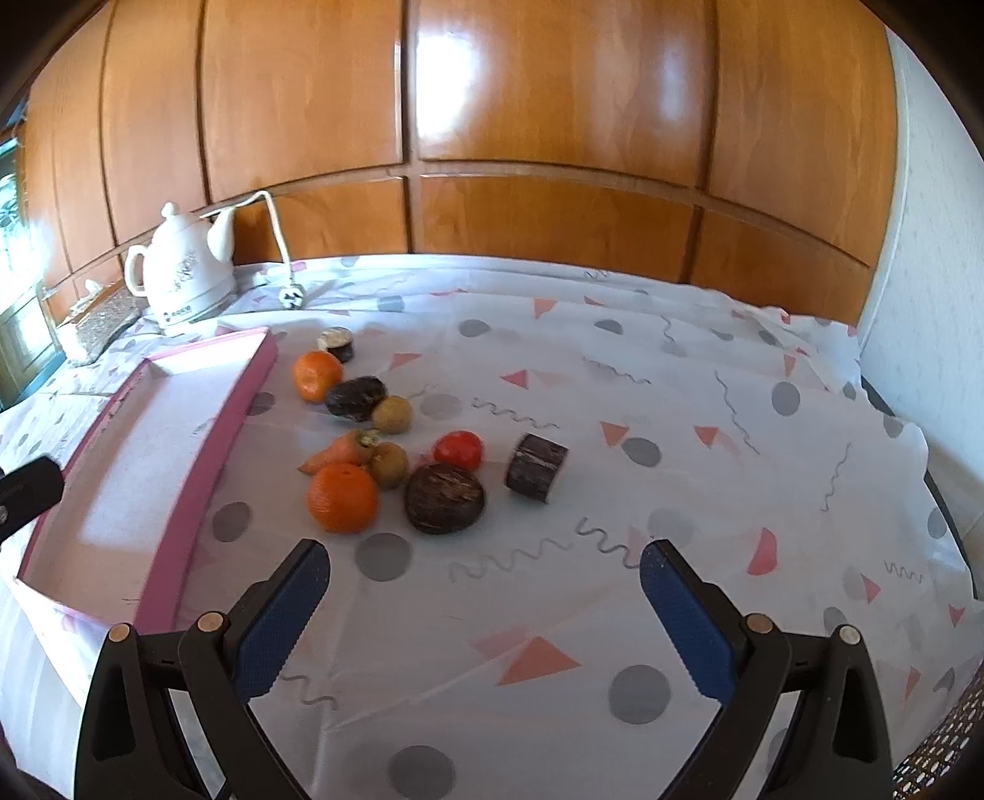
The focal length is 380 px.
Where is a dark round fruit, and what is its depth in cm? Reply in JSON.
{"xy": [442, 495], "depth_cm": 19.7}
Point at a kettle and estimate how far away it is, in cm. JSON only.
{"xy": [189, 279], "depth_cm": 38.2}
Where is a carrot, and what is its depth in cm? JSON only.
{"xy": [353, 448], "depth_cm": 20.7}
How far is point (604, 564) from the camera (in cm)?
18.8
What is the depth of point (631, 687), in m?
0.13
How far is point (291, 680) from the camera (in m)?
0.13
